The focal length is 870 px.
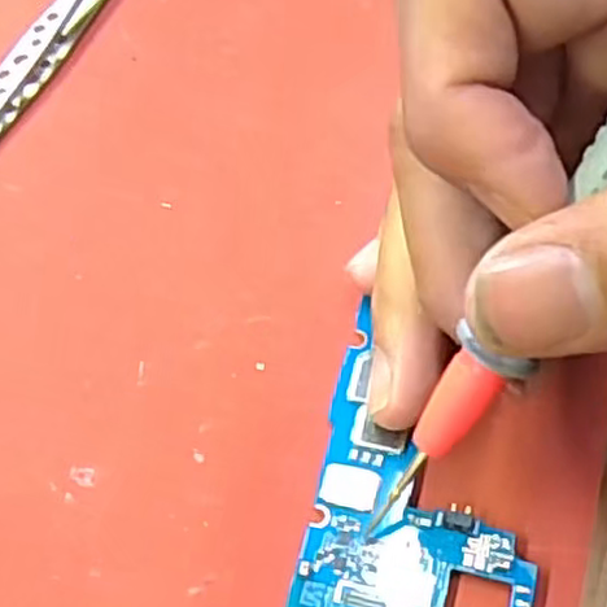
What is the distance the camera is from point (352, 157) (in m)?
0.214

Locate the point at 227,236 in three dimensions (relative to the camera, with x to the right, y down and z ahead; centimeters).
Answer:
(-1.8, -1.5, 20.2)

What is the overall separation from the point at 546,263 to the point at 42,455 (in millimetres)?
105

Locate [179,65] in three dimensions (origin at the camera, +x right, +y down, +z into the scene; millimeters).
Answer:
(-33, -63, 234)

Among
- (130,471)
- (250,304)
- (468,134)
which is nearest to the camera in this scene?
(468,134)

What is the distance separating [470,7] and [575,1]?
0.016 meters

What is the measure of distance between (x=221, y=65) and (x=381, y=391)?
0.370 ft

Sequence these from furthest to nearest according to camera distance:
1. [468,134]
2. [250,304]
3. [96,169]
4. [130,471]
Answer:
1. [96,169]
2. [250,304]
3. [130,471]
4. [468,134]

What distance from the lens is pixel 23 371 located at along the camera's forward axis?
0.182 m

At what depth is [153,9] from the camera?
0.803 feet

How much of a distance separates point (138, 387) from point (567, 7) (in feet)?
0.349

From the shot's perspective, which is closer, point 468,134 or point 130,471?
point 468,134

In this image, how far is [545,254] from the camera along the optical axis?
4.80 inches

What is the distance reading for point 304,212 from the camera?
0.675 ft

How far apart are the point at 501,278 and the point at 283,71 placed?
5.05 inches

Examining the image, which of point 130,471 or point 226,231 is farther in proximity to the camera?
point 226,231

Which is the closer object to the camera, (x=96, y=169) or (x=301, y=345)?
(x=301, y=345)

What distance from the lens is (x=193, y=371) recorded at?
0.595ft

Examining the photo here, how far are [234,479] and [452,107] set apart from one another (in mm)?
82

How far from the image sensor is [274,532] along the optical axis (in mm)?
161

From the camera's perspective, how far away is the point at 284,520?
0.162 meters

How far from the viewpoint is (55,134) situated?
0.220 meters

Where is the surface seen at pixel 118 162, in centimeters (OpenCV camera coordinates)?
(-4.6, -3.5, 21.5)
